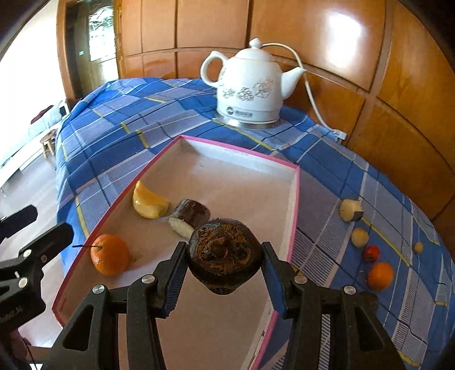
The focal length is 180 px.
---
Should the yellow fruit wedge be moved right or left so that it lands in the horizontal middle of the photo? Right.
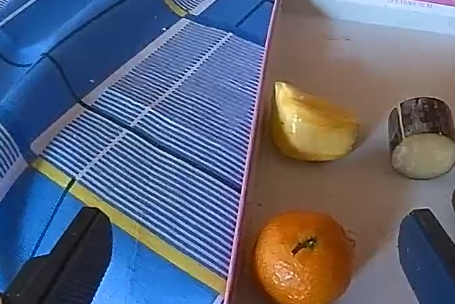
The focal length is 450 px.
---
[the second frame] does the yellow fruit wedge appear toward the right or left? Right.
